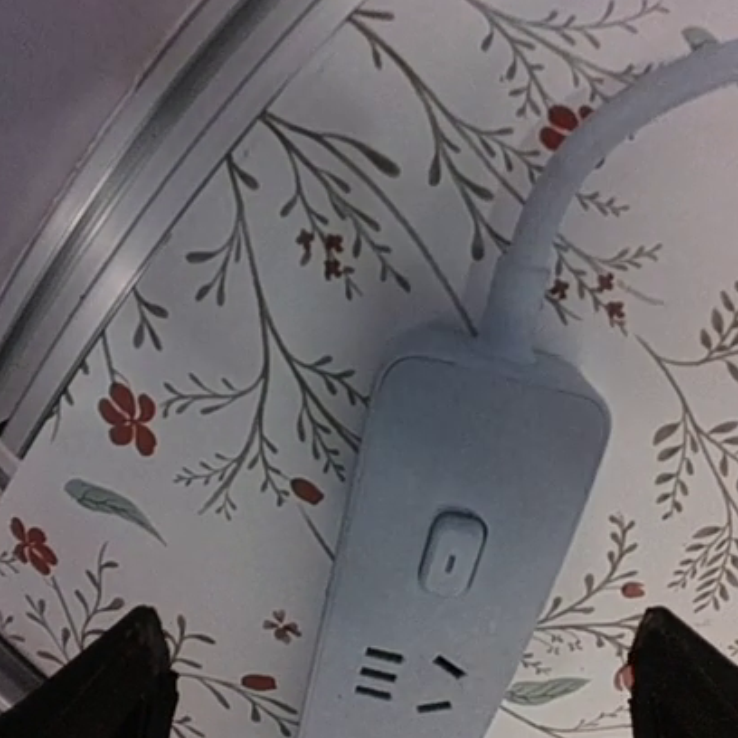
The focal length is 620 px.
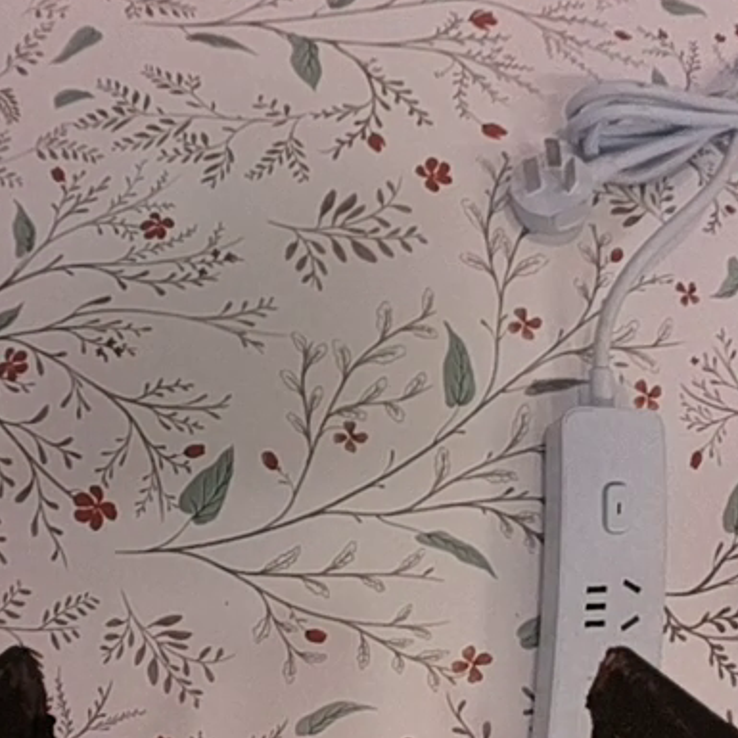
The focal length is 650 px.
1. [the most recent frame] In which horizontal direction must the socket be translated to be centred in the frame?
left
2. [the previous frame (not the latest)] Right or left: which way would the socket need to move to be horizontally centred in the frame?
left
